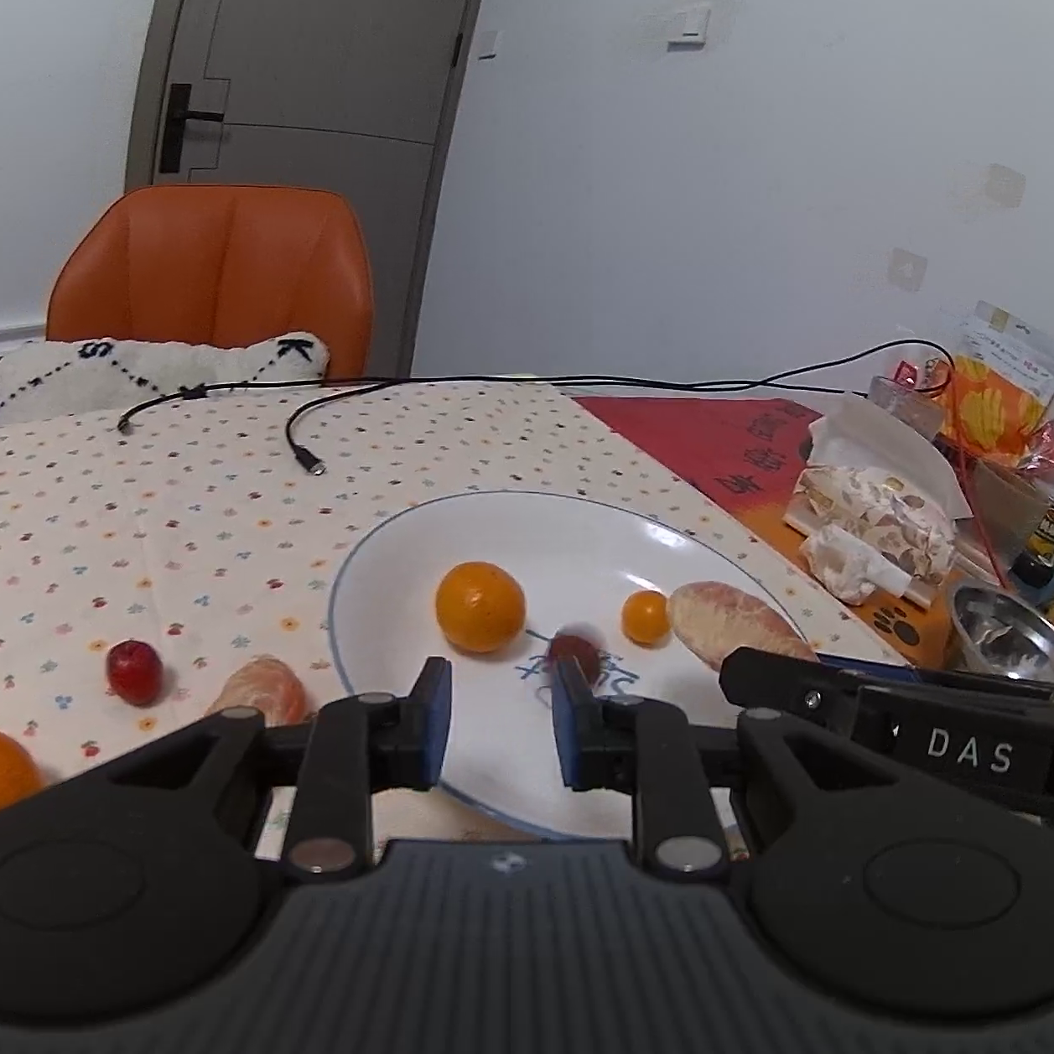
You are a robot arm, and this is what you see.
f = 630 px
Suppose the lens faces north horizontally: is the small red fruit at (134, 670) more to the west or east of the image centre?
West.
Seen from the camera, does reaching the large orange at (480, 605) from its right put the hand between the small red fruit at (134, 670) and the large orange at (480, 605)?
No.
